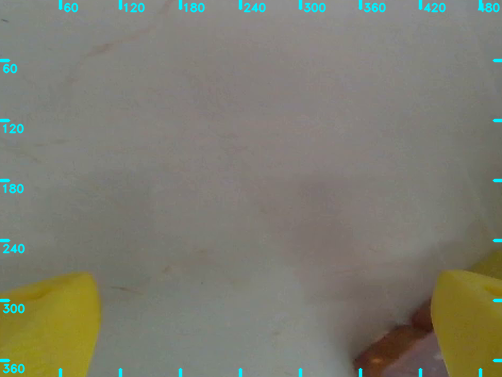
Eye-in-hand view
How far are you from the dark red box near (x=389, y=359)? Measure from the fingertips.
Around 2.9in

